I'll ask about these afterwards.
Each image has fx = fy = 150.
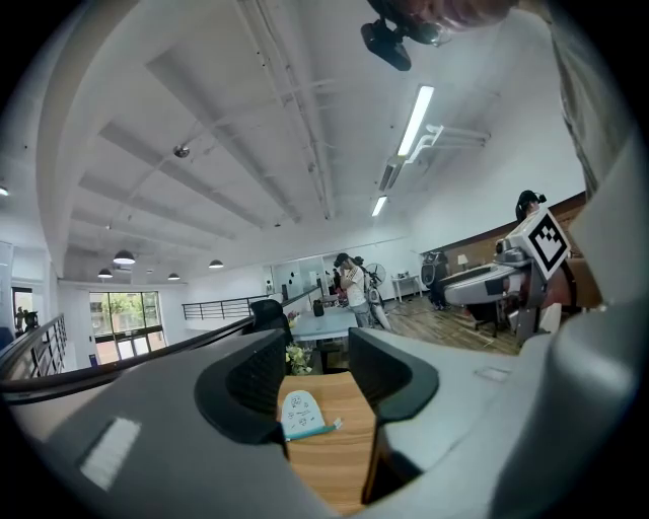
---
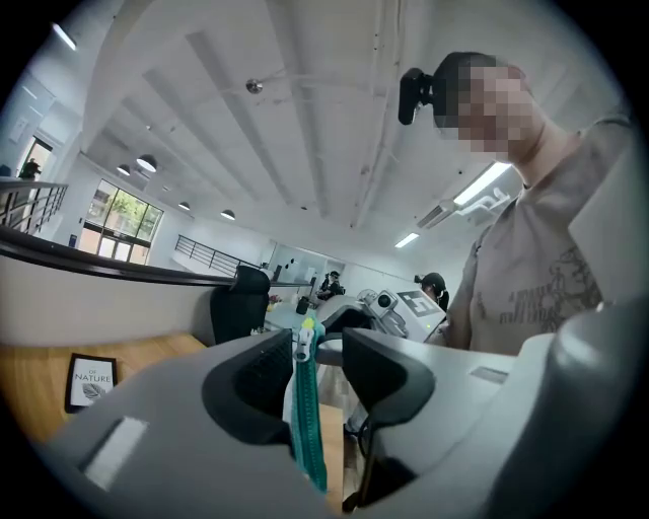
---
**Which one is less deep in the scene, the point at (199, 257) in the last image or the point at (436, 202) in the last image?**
the point at (436, 202) in the last image

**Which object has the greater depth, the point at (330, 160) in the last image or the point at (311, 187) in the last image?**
the point at (311, 187) in the last image

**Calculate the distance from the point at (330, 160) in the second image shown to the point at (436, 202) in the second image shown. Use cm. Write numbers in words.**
two hundred forty-six centimetres

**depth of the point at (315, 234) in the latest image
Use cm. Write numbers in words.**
five hundred seventy-four centimetres

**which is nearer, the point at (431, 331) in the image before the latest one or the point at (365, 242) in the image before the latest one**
the point at (431, 331) in the image before the latest one

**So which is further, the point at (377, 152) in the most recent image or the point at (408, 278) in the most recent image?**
the point at (408, 278) in the most recent image

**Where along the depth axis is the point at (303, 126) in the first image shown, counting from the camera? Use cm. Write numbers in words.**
one hundred seventy-seven centimetres

